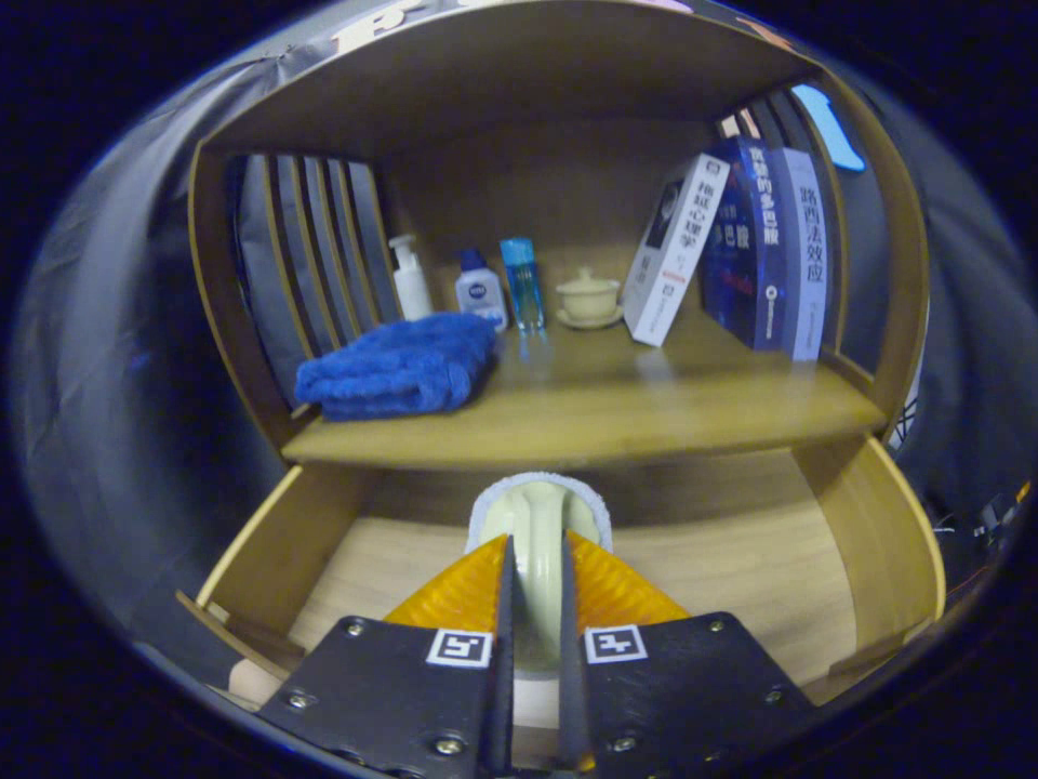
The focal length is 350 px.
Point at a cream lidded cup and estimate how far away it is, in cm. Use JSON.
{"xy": [588, 296], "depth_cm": 39.6}
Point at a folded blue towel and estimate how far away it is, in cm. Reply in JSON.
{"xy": [400, 367], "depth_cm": 27.8}
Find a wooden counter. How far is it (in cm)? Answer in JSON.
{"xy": [595, 418], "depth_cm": 25.7}
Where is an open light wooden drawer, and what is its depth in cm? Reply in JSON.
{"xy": [800, 584], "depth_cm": 19.3}
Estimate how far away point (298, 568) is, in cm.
25.5
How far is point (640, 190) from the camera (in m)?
0.402
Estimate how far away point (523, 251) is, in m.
0.395
